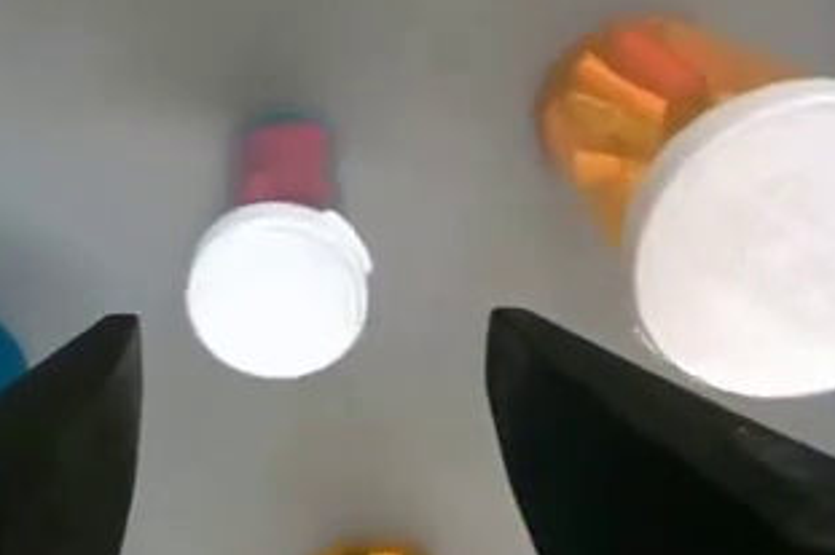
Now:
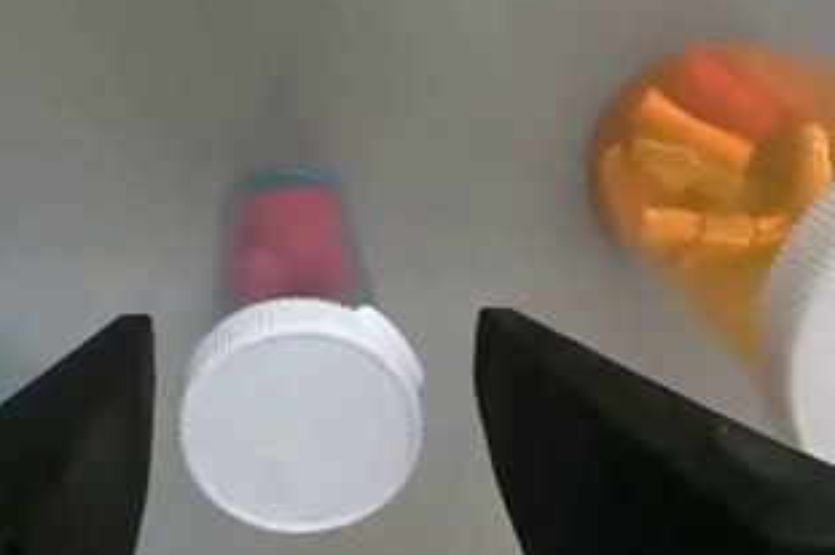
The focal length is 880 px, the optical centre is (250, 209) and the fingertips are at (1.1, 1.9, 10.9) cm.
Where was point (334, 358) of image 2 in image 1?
[303, 247]
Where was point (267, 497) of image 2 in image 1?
[250, 353]
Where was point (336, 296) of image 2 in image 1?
[311, 202]
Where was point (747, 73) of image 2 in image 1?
[669, 45]
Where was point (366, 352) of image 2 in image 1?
[327, 244]
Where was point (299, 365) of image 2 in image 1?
[277, 251]
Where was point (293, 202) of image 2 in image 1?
[287, 135]
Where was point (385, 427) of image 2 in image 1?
[338, 301]
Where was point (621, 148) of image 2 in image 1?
[559, 99]
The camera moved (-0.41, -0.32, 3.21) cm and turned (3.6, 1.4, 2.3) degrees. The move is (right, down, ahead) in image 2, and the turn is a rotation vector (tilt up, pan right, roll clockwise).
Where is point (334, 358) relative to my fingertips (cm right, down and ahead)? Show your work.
Same point in image 1: (303, 247)
Lens distortion: small
Corrected for the turn = (303, 247) rotated by (-3.6, -1.4, -2.3) degrees = (284, 301)
Shift in y = 301 - 358 = -57 px
Pixels from centre = 301 - 209 = 92 px
Depth = (focal length · move down - pixels from centre · move ahead) / shift = (880 · (-0.32) - 92 · 3.21) / (-57) = (-281.6 - 295.32) / (-57) = -576.92 / (-57) = 10.1 cm
Right of the camera = (x - centre x) · depth / focal length = (334 - 250) · 10.1 / 880 = 1.0 cm
Down from the camera = (y - centre y) · depth / focal length = (358 - 209) · 10.1 / 880 = 1.7 cm
Offset = (right, down, depth) - fingertips = (1.0, 1.7, 10.1) - (1.1, 1.9, 10.9) = (-0.1, -0.2, -0.8) cm
Between the fingers? yes
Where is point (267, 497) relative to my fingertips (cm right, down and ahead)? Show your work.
Same point in image 1: (250, 353)
Lens distortion: small
Corrected for the turn = (250, 353) rotated by (-3.6, -1.4, -2.3) degrees = (235, 411)
Shift in y = 411 - 497 = -86 px
Pixels from centre = 411 - 209 = 202 px
Depth = (focal length · move down - pixels from centre · move ahead) / shift = (880 · (-0.32) - 202 · 3.21) / (-86) = (-281.6 - 648.42) / (-86) = -930.02 / (-86) = 10.8 cm
Right of the camera = (x - centre x) · depth / focal length = (267 - 250) · 10.8 / 880 = 0.2 cm
Down from the camera = (y - centre y) · depth / focal length = (497 - 209) · 10.8 / 880 = 3.5 cm
Offset = (right, down, depth) - fingertips = (0.2, 3.5, 10.8) - (1.1, 1.9, 10.9) = (-0.9, 1.6, -0.1) cm
Between the fingers? maybe
